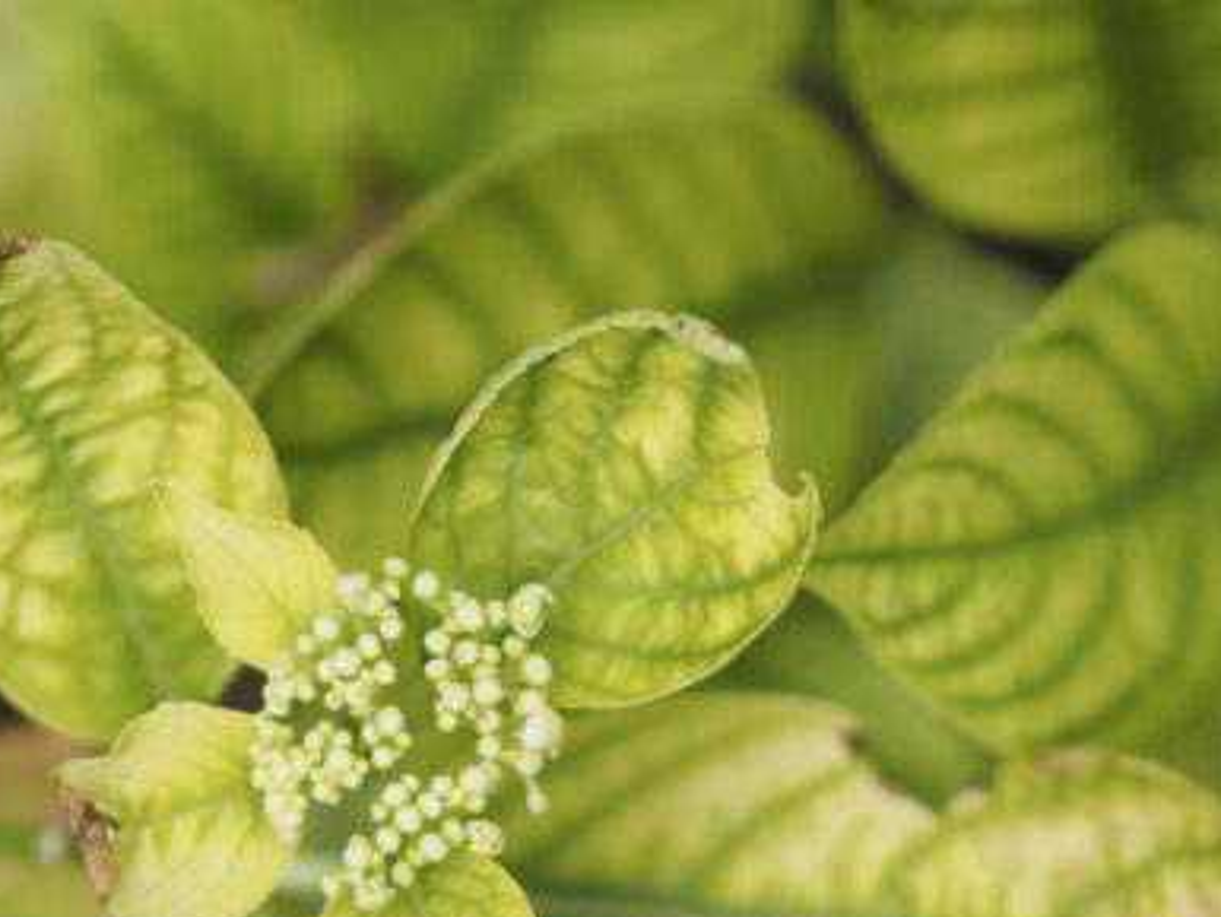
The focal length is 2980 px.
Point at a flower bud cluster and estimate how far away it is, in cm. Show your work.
Pixel: (375, 734)
Edges: (296, 839), (528, 585)
Apparent size = sqrt((528 - 296)**2 + (839 - 585)**2) = 344 px
Actual size ~ 3.1 cm
Depth = focal length * actual size / apparent size = 2980 * 3.1 / 344 = 26.9 cm
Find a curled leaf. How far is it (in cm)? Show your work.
Pixel: (623, 506)
Edges: (515, 363), (734, 655)
Apparent size = sqrt((734 - 515)**2 + (655 - 363)**2) = 365 px
Actual size ~ 3.3 cm
Depth = focal length * actual size / apparent size = 2980 * 3.3 / 365 = 26.9 cm
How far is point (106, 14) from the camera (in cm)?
33.5
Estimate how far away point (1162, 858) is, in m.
0.290
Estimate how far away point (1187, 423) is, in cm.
31.6
